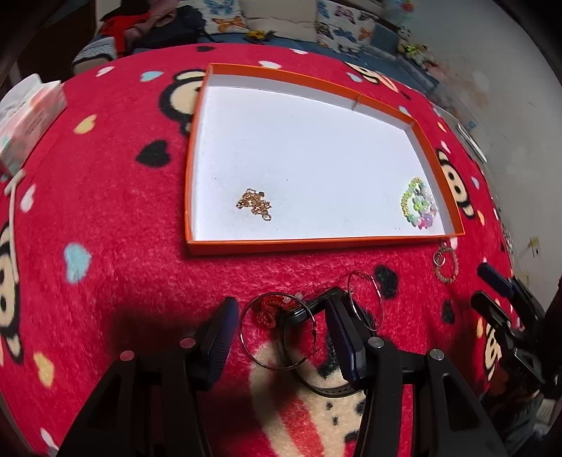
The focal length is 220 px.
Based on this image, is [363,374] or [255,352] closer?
[363,374]

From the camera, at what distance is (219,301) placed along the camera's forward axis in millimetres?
131

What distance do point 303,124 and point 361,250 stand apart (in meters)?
0.136

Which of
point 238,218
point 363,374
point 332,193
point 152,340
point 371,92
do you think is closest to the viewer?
point 363,374

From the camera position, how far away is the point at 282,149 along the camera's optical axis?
0.580ft

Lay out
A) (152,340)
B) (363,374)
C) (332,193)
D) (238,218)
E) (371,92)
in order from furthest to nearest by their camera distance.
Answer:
(371,92) > (332,193) > (238,218) > (152,340) > (363,374)

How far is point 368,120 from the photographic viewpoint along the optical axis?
0.239 metres

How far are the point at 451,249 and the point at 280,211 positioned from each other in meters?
0.237

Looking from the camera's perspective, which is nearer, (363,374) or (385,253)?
(363,374)

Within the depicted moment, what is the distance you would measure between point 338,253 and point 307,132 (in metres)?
0.123

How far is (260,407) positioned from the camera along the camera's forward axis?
11.5 cm

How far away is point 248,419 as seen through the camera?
110 mm

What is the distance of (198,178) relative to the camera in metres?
0.146

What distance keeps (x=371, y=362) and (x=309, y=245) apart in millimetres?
82

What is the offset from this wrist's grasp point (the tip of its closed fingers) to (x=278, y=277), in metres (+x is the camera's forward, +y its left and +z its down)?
(0.016, 0.002, -0.012)

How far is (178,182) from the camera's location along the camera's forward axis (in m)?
0.145

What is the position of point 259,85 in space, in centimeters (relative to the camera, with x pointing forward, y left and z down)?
(18.9, 2.4, -17.3)

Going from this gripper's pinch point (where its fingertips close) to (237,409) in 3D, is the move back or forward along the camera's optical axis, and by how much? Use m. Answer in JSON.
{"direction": "back", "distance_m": 0.020}

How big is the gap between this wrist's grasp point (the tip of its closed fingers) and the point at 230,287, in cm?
3.4

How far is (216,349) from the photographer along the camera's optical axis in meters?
0.080

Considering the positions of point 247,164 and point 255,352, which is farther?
point 247,164

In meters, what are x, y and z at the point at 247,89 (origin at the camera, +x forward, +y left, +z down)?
(0.189, 0.037, -0.168)

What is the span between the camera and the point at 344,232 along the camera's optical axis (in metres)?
0.172

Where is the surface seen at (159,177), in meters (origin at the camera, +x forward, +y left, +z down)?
(0.142, 0.094, -0.052)

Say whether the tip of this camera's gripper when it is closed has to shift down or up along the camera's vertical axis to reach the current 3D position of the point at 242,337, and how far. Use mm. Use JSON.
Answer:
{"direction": "down", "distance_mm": 25}

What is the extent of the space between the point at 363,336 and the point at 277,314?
6.4cm

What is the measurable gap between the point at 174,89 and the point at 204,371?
261mm
